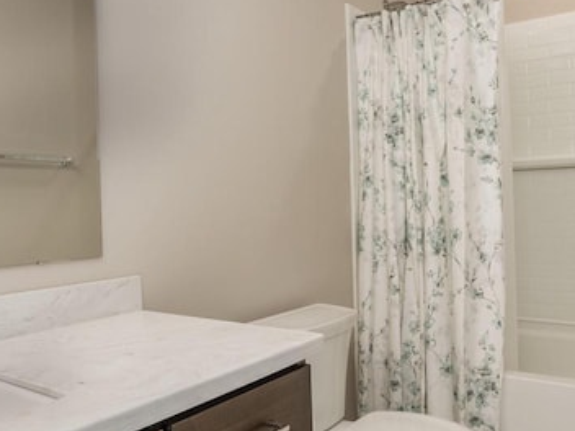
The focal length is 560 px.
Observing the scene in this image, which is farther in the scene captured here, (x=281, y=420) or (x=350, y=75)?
(x=350, y=75)

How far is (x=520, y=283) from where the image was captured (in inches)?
115

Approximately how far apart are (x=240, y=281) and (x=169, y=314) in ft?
1.46

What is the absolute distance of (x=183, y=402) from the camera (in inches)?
32.0

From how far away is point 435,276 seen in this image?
2185 millimetres

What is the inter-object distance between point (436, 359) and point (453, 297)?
25 centimetres

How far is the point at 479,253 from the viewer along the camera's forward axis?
209 centimetres

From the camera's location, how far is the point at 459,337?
6.96ft

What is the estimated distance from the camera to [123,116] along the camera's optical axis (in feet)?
4.98

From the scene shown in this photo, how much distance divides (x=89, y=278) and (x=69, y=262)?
0.22 feet

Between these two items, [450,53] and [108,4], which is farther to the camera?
[450,53]

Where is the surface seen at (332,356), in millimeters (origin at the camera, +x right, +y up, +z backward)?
(149, -475, -1896)

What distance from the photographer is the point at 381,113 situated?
2326 millimetres

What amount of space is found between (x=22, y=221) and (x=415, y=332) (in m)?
1.56

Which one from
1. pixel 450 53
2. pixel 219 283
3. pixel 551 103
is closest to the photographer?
pixel 219 283

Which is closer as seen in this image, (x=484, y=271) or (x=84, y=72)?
(x=84, y=72)

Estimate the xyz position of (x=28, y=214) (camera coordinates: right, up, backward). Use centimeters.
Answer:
(-61, 0, -131)

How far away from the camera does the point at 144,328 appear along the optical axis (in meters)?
1.23

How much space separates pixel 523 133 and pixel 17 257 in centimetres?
251

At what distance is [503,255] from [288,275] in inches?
30.8

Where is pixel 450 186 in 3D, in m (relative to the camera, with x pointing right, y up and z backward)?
(0.61, 0.11, -2.14)

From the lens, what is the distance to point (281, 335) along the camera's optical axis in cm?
111

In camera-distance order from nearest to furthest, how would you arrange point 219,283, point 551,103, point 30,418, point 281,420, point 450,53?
point 30,418, point 281,420, point 219,283, point 450,53, point 551,103
